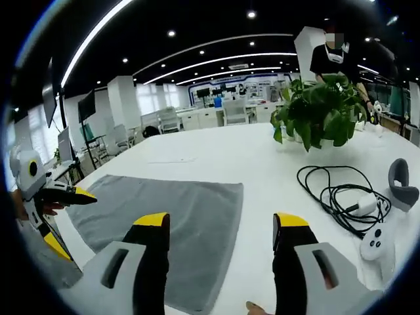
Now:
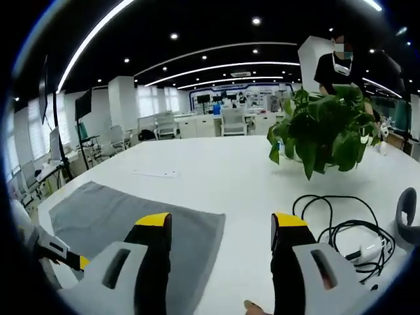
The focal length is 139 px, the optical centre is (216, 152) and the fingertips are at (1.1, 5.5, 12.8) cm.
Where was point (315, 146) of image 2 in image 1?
[310, 123]
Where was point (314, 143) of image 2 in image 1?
[309, 121]
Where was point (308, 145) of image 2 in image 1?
[305, 124]
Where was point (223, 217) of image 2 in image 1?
[241, 186]
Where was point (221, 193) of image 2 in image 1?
[235, 169]
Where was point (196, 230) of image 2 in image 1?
[219, 198]
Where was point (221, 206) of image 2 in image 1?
[237, 178]
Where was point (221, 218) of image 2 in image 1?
[239, 187]
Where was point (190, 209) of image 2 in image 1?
[211, 183]
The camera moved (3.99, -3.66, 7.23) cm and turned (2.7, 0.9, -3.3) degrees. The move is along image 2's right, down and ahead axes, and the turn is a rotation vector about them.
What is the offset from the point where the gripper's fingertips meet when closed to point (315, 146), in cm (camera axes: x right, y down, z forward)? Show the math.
In image 1: (310, 123)
Lens distortion: too large to triangulate
Depth ≈ 26.0 cm
Right of the camera ≈ 22.7 cm
Down from the camera ≈ -1.6 cm
From the fingertips = (right, down, depth) - fingertips = (22.7, -1.6, 26.0) - (1.1, 5.5, 12.8) = (21.6, -7.1, 13.2) cm
Would closing now pinch that exact spot? no
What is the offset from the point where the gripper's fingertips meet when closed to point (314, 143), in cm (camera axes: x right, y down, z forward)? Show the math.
In image 1: (309, 121)
Lens distortion: too large to triangulate
Depth ≈ 26.5 cm
Right of the camera ≈ 22.8 cm
Down from the camera ≈ -2.2 cm
From the fingertips = (right, down, depth) - fingertips = (22.8, -2.2, 26.5) - (1.1, 5.5, 12.8) = (21.7, -7.7, 13.7) cm
Would closing now pinch that exact spot? no
